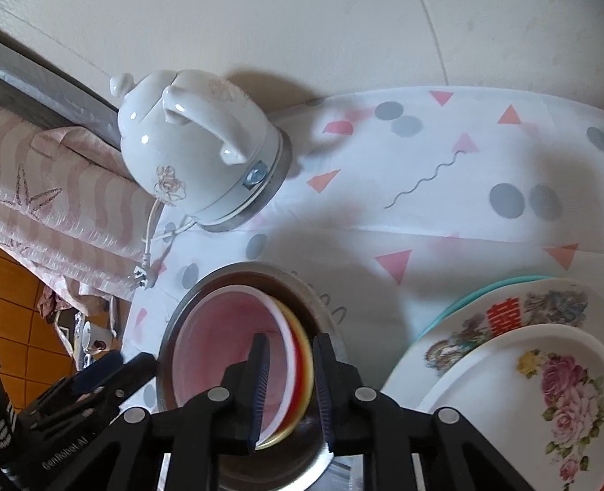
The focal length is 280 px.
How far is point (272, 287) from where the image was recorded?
0.586ft

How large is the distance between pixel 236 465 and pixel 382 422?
15.7 cm

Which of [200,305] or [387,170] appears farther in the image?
[387,170]

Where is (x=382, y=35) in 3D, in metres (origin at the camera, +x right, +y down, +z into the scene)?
(0.079, -0.204, 0.202)

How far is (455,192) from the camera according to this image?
0.613 feet

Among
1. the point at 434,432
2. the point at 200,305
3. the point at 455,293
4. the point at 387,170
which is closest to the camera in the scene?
the point at 434,432

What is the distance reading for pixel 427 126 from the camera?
0.724 feet

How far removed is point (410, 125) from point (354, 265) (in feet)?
0.48

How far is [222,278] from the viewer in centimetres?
20.0

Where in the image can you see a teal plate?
(476, 293)

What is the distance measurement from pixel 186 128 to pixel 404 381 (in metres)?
0.24

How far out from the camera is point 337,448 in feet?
0.20

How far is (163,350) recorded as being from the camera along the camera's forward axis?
20.3cm

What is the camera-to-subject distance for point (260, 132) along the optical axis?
251 mm

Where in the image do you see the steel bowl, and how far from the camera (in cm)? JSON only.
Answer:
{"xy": [282, 470], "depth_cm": 13.2}

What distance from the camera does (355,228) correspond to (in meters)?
0.22

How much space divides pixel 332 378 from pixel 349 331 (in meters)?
0.11

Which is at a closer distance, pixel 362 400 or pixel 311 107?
pixel 362 400

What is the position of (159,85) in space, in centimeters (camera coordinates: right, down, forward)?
(-12.5, -14.6, 19.4)
